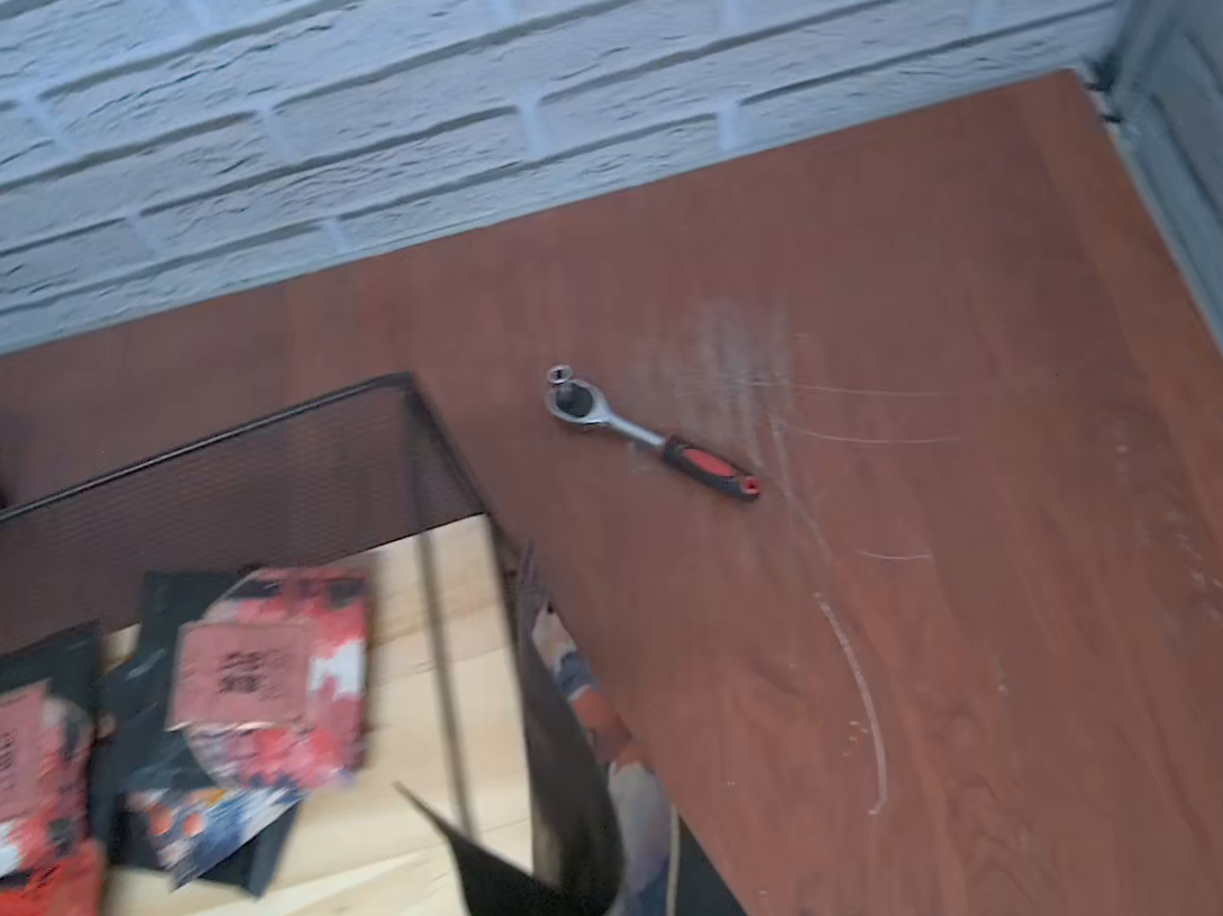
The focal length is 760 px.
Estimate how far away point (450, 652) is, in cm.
29.2
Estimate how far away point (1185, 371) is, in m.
0.445
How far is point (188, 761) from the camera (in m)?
0.279
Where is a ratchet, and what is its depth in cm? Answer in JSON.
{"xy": [646, 437], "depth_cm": 48.4}
